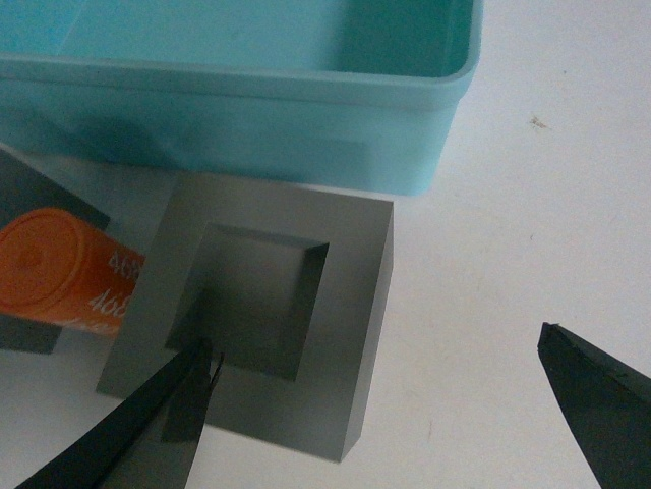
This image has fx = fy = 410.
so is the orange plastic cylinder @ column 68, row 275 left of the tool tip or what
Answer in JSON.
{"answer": true}
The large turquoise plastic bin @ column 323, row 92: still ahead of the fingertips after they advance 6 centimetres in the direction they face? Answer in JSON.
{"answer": true}
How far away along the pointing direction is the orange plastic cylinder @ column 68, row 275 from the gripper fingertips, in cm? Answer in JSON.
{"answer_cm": 5.8}
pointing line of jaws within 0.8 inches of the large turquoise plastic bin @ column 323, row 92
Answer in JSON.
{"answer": false}
